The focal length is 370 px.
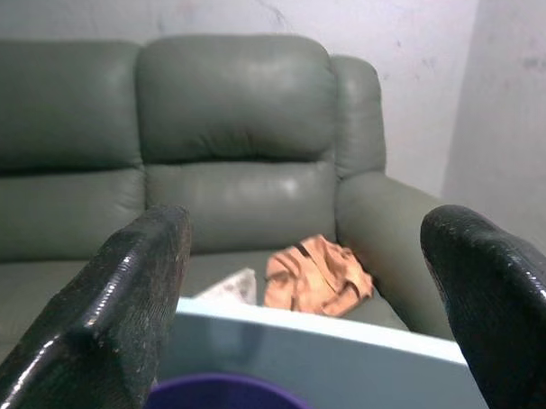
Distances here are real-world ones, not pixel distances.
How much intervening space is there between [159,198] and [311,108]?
1.524 feet

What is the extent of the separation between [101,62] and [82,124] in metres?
0.172

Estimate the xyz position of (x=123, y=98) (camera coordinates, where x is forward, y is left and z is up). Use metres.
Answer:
(0.938, 0.384, 0.273)

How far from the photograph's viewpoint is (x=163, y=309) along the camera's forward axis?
0.079 meters

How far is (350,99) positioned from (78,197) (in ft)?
2.545

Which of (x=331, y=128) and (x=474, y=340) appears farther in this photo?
(x=331, y=128)

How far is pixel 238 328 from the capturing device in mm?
415

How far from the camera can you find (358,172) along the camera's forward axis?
3.341 feet

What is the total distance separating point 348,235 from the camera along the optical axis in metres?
0.923

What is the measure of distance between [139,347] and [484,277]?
0.221 feet

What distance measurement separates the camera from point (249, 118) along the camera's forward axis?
933mm

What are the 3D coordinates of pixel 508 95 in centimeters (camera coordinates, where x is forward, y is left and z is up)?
(103.3, -67.5, 31.4)

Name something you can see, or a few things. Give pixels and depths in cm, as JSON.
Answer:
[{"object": "wrapper", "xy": [316, 277], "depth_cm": 82.9}]

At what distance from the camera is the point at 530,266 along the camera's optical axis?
0.212 feet

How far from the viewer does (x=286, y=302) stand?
0.786 meters

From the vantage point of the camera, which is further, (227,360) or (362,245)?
(362,245)

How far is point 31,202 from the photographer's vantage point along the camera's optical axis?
36.55 inches

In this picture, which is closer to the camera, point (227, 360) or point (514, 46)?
point (227, 360)
